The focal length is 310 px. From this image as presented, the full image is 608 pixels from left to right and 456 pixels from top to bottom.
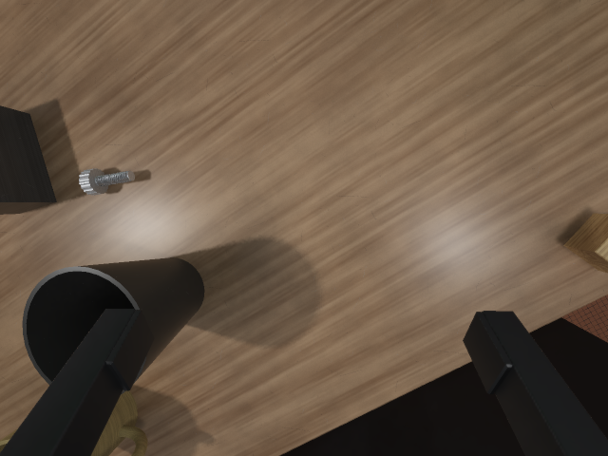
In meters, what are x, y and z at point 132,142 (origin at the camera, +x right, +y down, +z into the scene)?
(-0.163, -0.082, 0.295)

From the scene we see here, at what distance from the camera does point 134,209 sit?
11.83 inches

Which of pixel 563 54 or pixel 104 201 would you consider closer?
pixel 563 54

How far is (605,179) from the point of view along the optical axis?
0.24m

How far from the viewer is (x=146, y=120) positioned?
0.29 metres

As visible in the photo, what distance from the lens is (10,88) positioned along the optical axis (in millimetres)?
308

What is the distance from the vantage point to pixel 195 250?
295 mm

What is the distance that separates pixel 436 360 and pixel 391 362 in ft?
0.13

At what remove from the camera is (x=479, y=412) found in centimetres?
61.3

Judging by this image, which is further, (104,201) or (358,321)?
(104,201)

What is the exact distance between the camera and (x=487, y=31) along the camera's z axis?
0.24m

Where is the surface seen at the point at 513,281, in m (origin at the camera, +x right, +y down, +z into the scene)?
(0.174, 0.045, 0.258)

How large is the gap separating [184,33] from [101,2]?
0.09 metres

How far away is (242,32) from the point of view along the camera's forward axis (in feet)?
0.89

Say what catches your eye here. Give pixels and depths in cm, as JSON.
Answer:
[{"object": "bolt", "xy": [101, 181], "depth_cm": 28.6}, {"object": "cup", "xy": [87, 296], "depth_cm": 24.3}]

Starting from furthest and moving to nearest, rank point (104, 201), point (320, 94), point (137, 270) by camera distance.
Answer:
point (104, 201)
point (320, 94)
point (137, 270)

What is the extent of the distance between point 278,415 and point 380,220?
20.9cm

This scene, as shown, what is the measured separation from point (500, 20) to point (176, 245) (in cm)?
33.4
